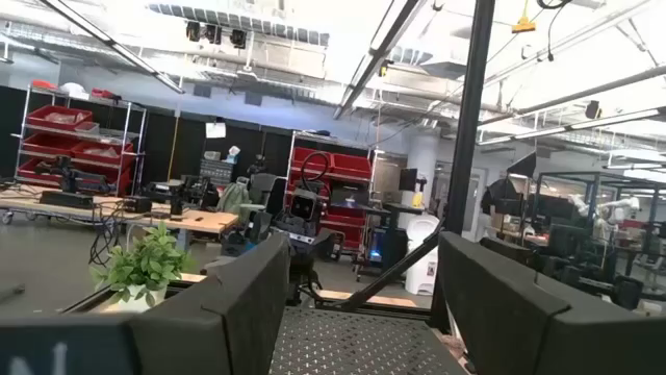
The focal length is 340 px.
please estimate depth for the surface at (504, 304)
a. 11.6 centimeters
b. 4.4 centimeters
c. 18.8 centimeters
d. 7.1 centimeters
d

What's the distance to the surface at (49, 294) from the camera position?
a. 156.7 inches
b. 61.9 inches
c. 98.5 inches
c

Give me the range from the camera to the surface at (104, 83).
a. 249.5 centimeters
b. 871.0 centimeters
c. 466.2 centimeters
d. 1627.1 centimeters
c

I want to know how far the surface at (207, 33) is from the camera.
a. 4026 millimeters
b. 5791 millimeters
a

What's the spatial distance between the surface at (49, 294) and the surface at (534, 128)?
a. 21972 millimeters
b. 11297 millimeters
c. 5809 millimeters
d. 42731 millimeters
c

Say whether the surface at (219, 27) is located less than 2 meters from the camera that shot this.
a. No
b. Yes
a

